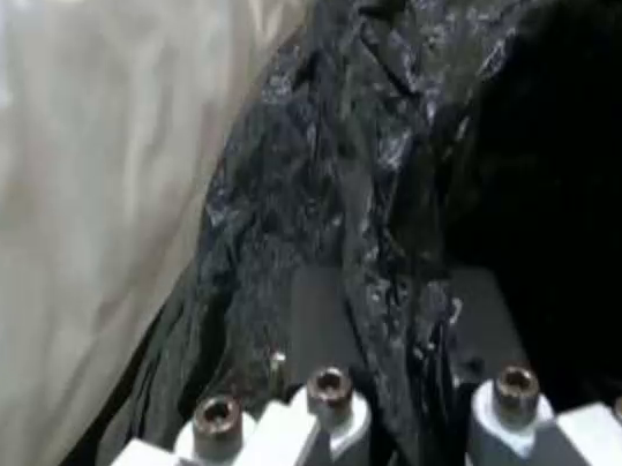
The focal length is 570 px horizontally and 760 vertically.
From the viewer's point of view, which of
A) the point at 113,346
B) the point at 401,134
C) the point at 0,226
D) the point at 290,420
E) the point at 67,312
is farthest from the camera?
the point at 113,346

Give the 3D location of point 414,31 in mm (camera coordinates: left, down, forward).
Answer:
(-27, -39, 146)

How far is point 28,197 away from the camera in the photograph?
1.032ft

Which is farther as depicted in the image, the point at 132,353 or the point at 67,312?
the point at 132,353

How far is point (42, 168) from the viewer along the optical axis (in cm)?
32.6

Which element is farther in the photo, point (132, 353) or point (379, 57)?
point (132, 353)

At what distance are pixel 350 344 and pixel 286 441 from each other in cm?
2.6

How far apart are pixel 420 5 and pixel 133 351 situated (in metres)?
0.310

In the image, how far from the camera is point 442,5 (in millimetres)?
151

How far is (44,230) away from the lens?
1.062 feet

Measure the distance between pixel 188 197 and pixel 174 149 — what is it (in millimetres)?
31

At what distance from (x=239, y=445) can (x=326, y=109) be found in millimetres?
74

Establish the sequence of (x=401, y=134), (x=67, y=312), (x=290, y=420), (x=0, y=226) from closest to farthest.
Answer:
(x=290, y=420)
(x=401, y=134)
(x=0, y=226)
(x=67, y=312)

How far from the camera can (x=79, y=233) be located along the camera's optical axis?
0.346 metres

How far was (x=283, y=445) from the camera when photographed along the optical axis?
8.0 cm

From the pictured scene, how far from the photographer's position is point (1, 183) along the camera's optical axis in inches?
11.82

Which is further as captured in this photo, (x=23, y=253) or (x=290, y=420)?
(x=23, y=253)

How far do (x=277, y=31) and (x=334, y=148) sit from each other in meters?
0.494

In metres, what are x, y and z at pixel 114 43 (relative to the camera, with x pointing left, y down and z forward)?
(0.132, -0.096, 0.387)

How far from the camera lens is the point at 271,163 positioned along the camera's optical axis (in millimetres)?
146

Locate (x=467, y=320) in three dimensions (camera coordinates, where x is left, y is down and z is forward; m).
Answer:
(-0.030, 0.012, 0.106)

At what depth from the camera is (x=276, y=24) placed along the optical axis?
60.3cm

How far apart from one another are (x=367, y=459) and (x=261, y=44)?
52.0 centimetres
